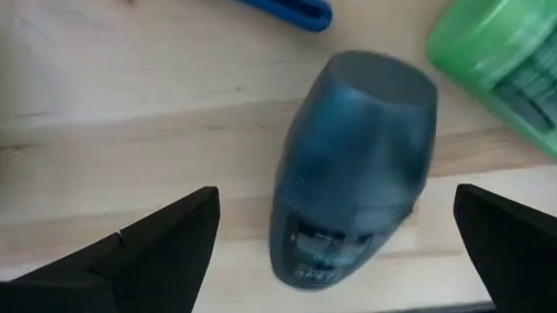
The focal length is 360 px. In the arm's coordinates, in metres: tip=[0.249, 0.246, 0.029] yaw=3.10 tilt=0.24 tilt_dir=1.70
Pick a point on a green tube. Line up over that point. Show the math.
Green tube: at (544, 58)
Going straight down, the gripper lands at: (345, 205)
Error right in the image ≈ 0.054 m
Error up in the image ≈ 0.041 m
Image right, in the arm's axes = (cos(yaw), sin(yaw)) = (cos(3.10), sin(3.10)) = (-0.999, 0.042)
Image up, in the arm's axes = (-sin(yaw), cos(yaw)) = (-0.042, -0.999)
Move = error right * image right + error up * image up = 0.054 * (-0.999, 0.042) + 0.041 * (-0.042, -0.999) = (-0.056, -0.039) m
Target = tip + move = (0.249, 0.246) + (-0.056, -0.039) = (0.193, 0.207) m
Distance to move = sqrt((-0.056)^2 + (-0.039)^2) = 0.068 m
Lined up before the move (within 0.02 m)? 0.068 >= 0.02, so no
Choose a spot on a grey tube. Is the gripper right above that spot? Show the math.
Grey tube: at (348, 168)
Going straight down, the gripper lands at: (345, 205)
Error right in the image ≈ 0.000 m
Error up in the image ≈ 0.017 m
Image right, in the arm's axes = (cos(yaw), sin(yaw)) = (cos(3.10), sin(3.10)) = (-0.999, 0.042)
Image up, in the arm's axes = (-sin(yaw), cos(yaw)) = (-0.042, -0.999)
Move = error right * image right + error up * image up = 0.000 * (-0.999, 0.042) + 0.017 * (-0.042, -0.999) = (-0.001, -0.017) m
Target = tip + move = (0.249, 0.246) + (-0.001, -0.017) = (0.248, 0.229) m
Distance to move = sqrt((-0.001)^2 + (-0.017)^2) = 0.017 m
Lined up (within 0.02 m)? 0.017 < 0.02, so yes
